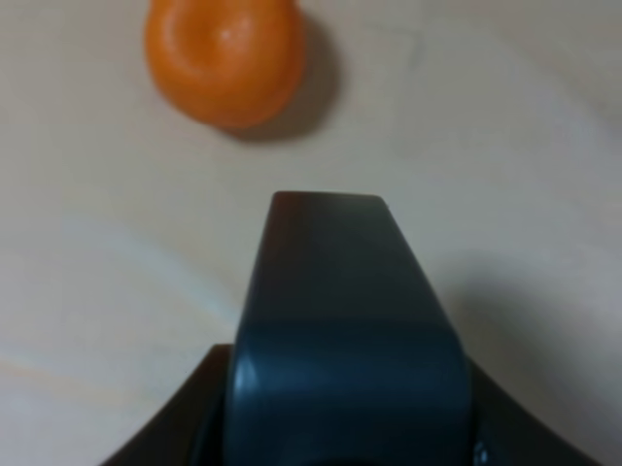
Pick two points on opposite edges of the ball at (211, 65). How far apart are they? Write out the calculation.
Real span ≈ 7.1 cm
Edge pixels: (148, 65), (304, 65)
Span in pixels = 304 − 148 = 156 px
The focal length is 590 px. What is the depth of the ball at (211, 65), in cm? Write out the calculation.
Distance from the camera = focal length × real span / span in pixels = 590 × 7.1 / 156 = 26.9 cm
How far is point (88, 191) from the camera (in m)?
0.310
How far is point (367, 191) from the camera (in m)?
0.301
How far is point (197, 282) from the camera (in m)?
0.305
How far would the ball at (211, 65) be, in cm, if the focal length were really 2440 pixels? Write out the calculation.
Distance from the camera = focal length × real span / span in pixels = 2440 × 7.1 / 156 = 111.1 cm
